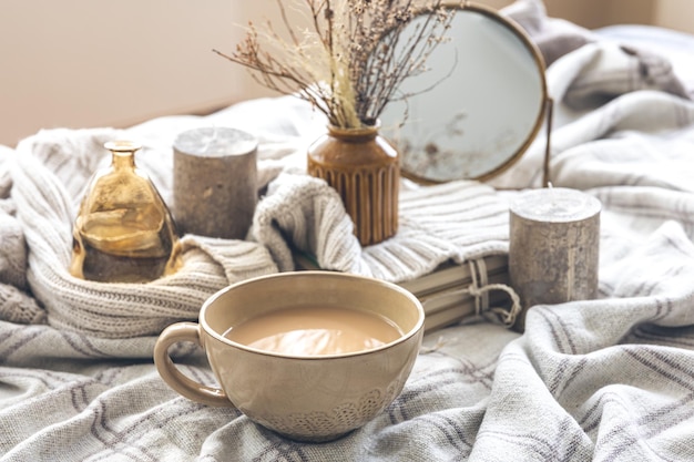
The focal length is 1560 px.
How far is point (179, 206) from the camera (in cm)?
119.7
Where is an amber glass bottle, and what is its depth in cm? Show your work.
Pixel: (123, 225)
Opposite edges: (120, 141), (125, 281)
Size in pixels = sqrt((125 - 120)^2 + (281 - 141)^2) = 140 px
Actual size ≈ 10.0 cm
Distance = focal length * actual size / size in pixels = 1560 * 10.0 / 140 = 111.4 cm
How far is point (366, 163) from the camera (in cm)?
116.7
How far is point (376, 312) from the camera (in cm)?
100.3
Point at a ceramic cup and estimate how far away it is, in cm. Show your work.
Pixel: (298, 378)
Opposite edges: (154, 360), (418, 351)
Size in pixels = sqrt((418 - 154)^2 + (360 - 351)^2) = 264 px
Actual size ≈ 16.0 cm
Distance = focal length * actual size / size in pixels = 1560 * 16.0 / 264 = 94.5 cm
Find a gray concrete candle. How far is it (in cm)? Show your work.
Pixel: (553, 247)
Opposite edges: (523, 329), (560, 188)
Size in pixels = sqrt((560 - 523)^2 + (329 - 188)^2) = 146 px
Actual size ≈ 10.5 cm
Distance = focal length * actual size / size in pixels = 1560 * 10.5 / 146 = 112.2 cm
